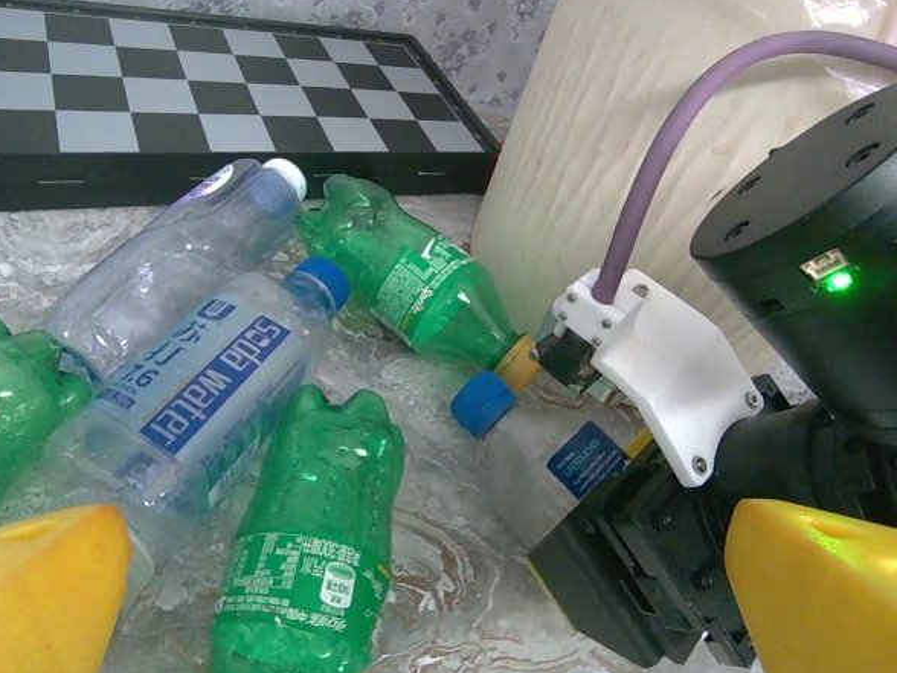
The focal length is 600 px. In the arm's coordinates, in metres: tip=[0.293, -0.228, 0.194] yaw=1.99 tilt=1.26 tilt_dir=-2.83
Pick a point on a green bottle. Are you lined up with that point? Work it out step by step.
Green bottle: pixel (308, 574)
Where the gripper would land if lowered vertically: below the image
Error right in the image ≈ -0.002 m
Error up in the image ≈ 0.037 m
Image right, in the arm's axes = (cos(yaw), sin(yaw)) = (cos(1.99), sin(1.99)) = (-0.407, 0.913)
Image up, in the arm's axes = (-sin(yaw), cos(yaw)) = (-0.913, -0.407)
Move = error right · image right + error up · image up = -0.002 · (-0.407, 0.913) + 0.037 · (-0.913, -0.407) = (-0.033, -0.017) m
Goal = tip + move = (0.293, -0.228) + (-0.033, -0.017) = (0.260, -0.245) m
Length of the move = √((-0.033)² + (-0.017)²) = 0.037 m
Lined up (within 0.02 m)? 0.037 ≥ 0.02, so no
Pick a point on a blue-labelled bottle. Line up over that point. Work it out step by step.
Blue-labelled bottle: pixel (162, 441)
Where the gripper would land if lowered vertically: below the image
Error right in the image ≈ -0.061 m
Error up in the image ≈ 0.077 m
Image right, in the arm's axes = (cos(yaw), sin(yaw)) = (cos(1.99), sin(1.99)) = (-0.407, 0.913)
Image up, in the arm's axes = (-sin(yaw), cos(yaw)) = (-0.913, -0.407)
Move = error right · image right + error up · image up = -0.061 · (-0.407, 0.913) + 0.077 · (-0.913, -0.407) = (-0.045, -0.087) m
Goal = tip + move = (0.293, -0.228) + (-0.045, -0.087) = (0.248, -0.315) m
Length of the move = √((-0.045)² + (-0.087)²) = 0.098 m
Lined up before moving (within 0.02 m)? 0.098 ≥ 0.02, so no
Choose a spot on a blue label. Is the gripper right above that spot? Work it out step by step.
Blue label: pixel (589, 457)
Where the gripper would land if lowered vertically: below the image
Error right in the image ≈ 0.114 m
Error up in the image ≈ 0.103 m
Image right, in the arm's axes = (cos(yaw), sin(yaw)) = (cos(1.99), sin(1.99)) = (-0.407, 0.913)
Image up, in the arm's axes = (-sin(yaw), cos(yaw)) = (-0.913, -0.407)
Move = error right · image right + error up · image up = 0.114 · (-0.407, 0.913) + 0.103 · (-0.913, -0.407) = (-0.140, 0.062) m
Goal = tip + move = (0.293, -0.228) + (-0.140, 0.062) = (0.153, -0.166) m
Length of the move = √((-0.140)² + 0.062²) = 0.153 m
Lined up (within 0.02 m)? 0.153 ≥ 0.02, so no
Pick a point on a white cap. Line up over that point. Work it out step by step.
White cap: pixel (284, 167)
Where the gripper would land if lowered vertically: below the image
Error right in the image ≈ -0.050 m
Error up in the image ≈ 0.279 m
Image right, in the arm's axes = (cos(yaw), sin(yaw)) = (cos(1.99), sin(1.99)) = (-0.407, 0.913)
Image up, in the arm's axes = (-sin(yaw), cos(yaw)) = (-0.913, -0.407)
Move = error right · image right + error up · image up = -0.050 · (-0.407, 0.913) + 0.279 · (-0.913, -0.407) = (-0.234, -0.159) m
Goal = tip + move = (0.293, -0.228) + (-0.234, -0.159) = (0.059, -0.387) m
Length of the move = √((-0.234)² + (-0.159)²) = 0.283 m
Lined up before moving (within 0.02 m)? 0.283 ≥ 0.02, so no
